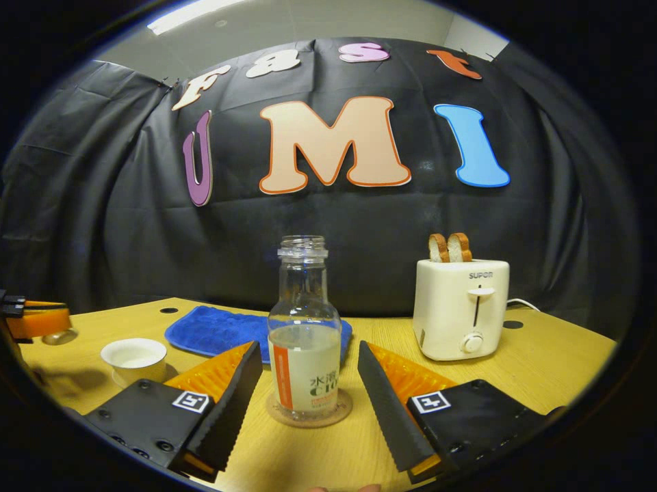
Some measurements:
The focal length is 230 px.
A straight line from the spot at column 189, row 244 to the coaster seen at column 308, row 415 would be 0.588 m long.
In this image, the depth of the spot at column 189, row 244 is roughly 0.542 m.
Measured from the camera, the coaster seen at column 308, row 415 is 0.136 m away.
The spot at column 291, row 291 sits 0.151 m from the camera.
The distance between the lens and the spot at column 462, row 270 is 0.220 m.
